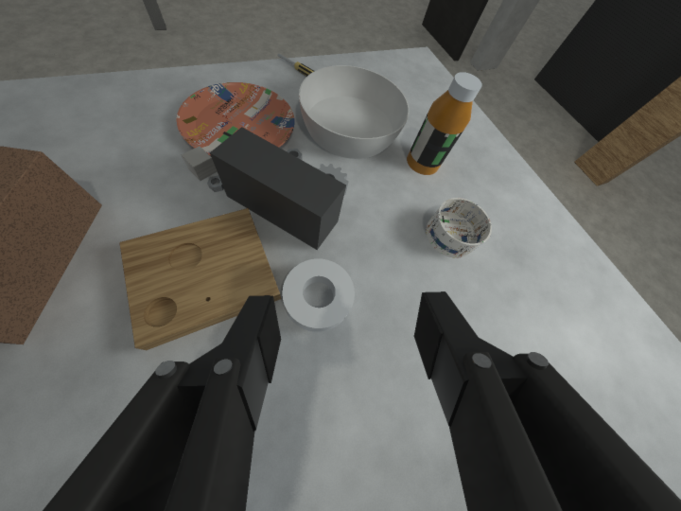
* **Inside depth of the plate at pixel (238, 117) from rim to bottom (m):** 0.01 m
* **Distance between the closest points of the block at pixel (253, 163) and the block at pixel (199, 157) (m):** 0.03 m
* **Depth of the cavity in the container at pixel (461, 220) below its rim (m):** 0.03 m
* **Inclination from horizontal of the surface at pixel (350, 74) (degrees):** 82 deg
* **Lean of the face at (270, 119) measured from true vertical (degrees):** 90 deg
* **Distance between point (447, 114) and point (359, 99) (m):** 0.17 m
